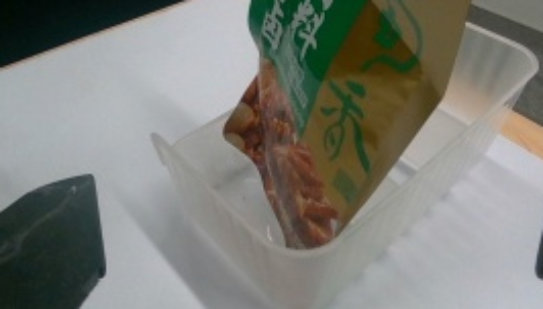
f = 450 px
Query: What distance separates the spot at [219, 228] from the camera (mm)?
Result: about 258 millimetres
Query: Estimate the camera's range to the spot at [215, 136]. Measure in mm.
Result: about 320 millimetres
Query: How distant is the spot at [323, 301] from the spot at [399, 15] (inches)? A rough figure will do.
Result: about 7 inches
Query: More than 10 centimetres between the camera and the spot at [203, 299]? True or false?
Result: true
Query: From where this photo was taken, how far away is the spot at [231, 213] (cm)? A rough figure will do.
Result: about 21 centimetres
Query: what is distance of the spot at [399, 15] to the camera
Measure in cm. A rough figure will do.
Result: about 15 centimetres
